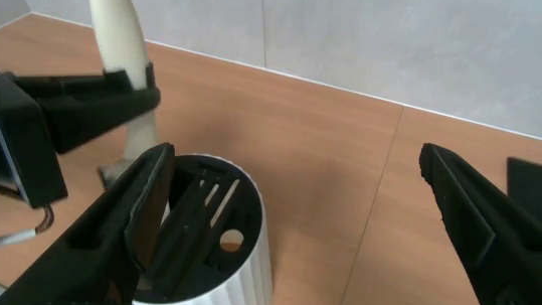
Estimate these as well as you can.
Prompt: What's the range from the camera to point [411, 121], in m?
Response: About 0.657m

Prompt: Range to point [293, 92], in m?
Response: About 0.740m

Prompt: Please tell me the depth of point [519, 99] as seen from the camera. Use m.
Response: About 0.578m

Prompt: need distance point [288, 183] to point [372, 174]
Use m.
Response: About 0.154m

Prompt: Can you measure point [293, 92] to point [411, 121], in m?
Response: About 0.258m

Prompt: Calculate the distance from point [352, 206] to point [428, 75]. Use m.
Response: About 0.296m

Prompt: i need the depth for point [352, 206]
Use m.
Response: About 0.546m

